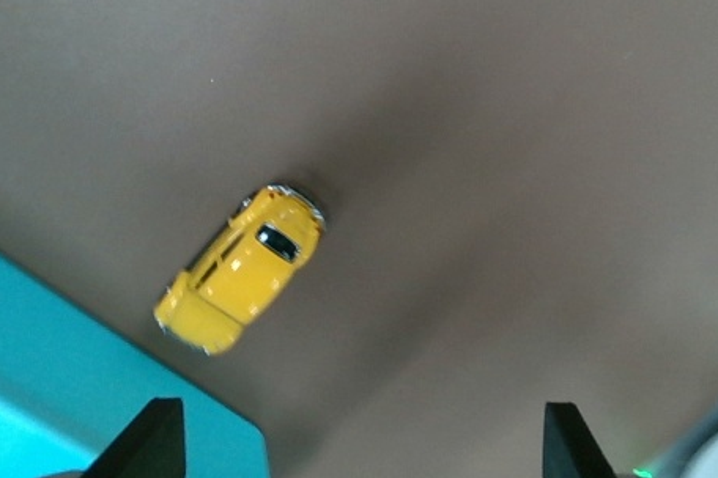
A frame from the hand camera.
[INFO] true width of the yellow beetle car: 0.046 m
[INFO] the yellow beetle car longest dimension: 0.107 m
